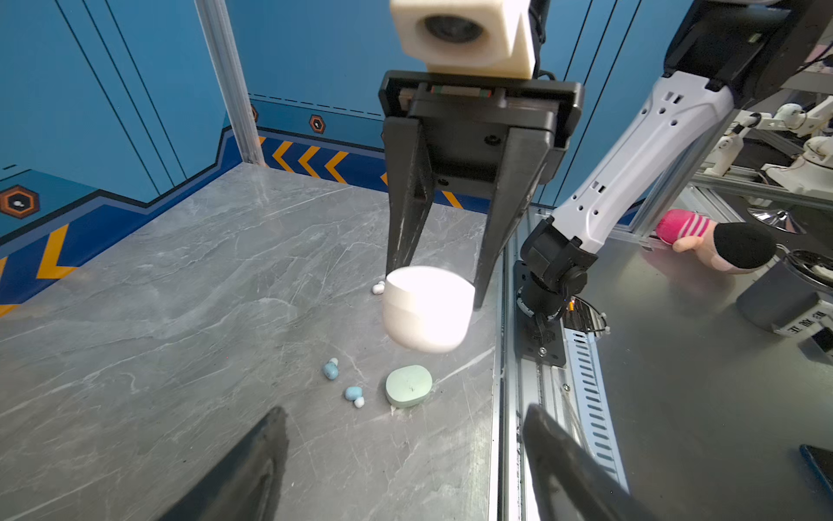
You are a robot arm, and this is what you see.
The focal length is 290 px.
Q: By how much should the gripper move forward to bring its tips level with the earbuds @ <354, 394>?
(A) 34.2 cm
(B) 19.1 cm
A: B
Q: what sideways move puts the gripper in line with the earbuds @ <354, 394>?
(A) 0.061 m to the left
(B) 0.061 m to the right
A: A
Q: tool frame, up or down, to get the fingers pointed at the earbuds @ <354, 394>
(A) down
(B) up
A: A
